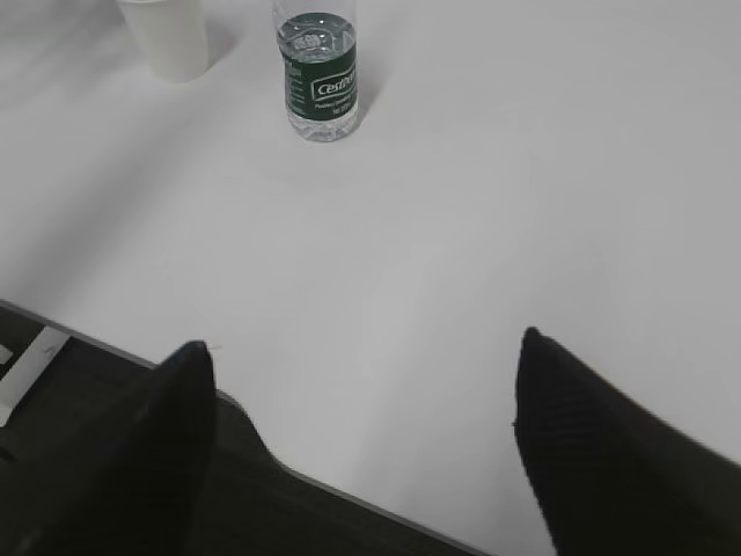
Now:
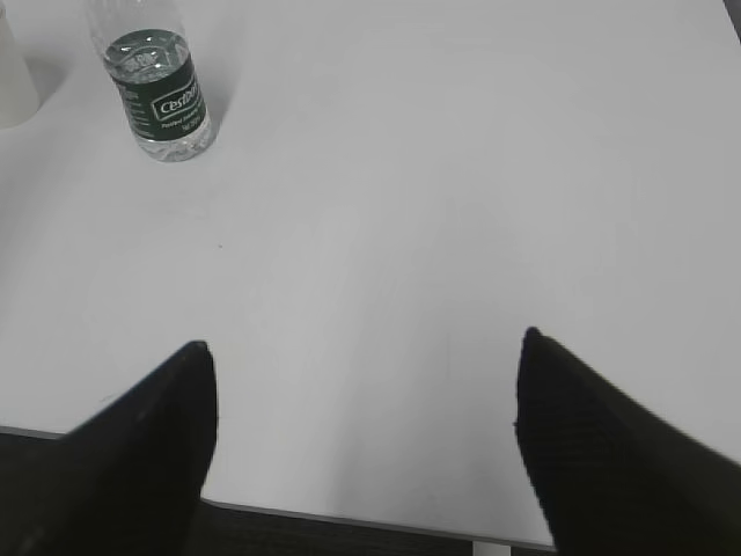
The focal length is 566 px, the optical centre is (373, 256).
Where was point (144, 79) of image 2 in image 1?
[307, 59]
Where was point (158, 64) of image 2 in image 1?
[323, 47]
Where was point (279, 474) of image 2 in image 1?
[352, 462]
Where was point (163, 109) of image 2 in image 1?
[320, 90]
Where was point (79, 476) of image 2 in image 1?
on the gripper
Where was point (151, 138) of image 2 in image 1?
[301, 115]
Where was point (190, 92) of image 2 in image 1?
[347, 78]
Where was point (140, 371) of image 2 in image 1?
[246, 329]
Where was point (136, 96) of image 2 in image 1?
[299, 74]
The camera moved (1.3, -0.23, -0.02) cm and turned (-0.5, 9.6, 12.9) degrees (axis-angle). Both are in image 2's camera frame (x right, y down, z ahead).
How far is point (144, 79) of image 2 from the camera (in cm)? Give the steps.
Match in image 1: (307, 59)
Lens distortion: small
With the camera's turn undone = (307, 59) rotated by (0.5, -9.6, -12.9) degrees = (163, 77)
Disparity in x = 163 - 144 = 19 px
Pixels from centre = 163 - 373 = -210 px
Depth = (focal length × move right - pixels from centre × move ahead) / disparity = (566 × 1.3 - (-210) × (-0.02)) / 19 = (735.8 - 4.2) / 19 = 731.6 / 19 = 38.5 cm
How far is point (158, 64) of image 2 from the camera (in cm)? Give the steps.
Match in image 1: (323, 47)
Lens distortion: small
With the camera's turn undone = (323, 47) rotated by (0.5, -9.6, -12.9) degrees = (177, 62)
Disparity in x = 177 - 158 = 19 px
Pixels from centre = 177 - 373 = -196 px
Depth = (focal length × move right - pixels from centre × move ahead) / disparity = (566 × 1.3 - (-196) × (-0.02)) / 19 = (735.8 - 3.92) / 19 = 731.88 / 19 = 38.5 cm
